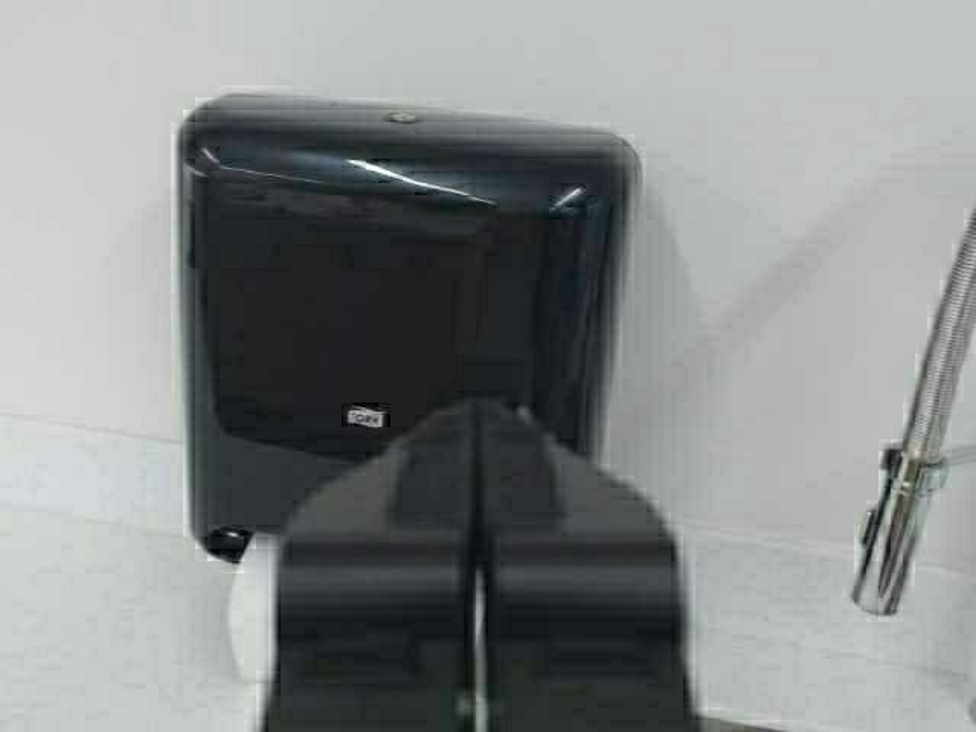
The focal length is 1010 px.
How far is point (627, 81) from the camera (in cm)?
72.4
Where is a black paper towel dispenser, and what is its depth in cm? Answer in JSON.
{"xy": [391, 263], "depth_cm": 63.0}
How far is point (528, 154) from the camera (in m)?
0.63
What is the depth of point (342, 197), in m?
0.63
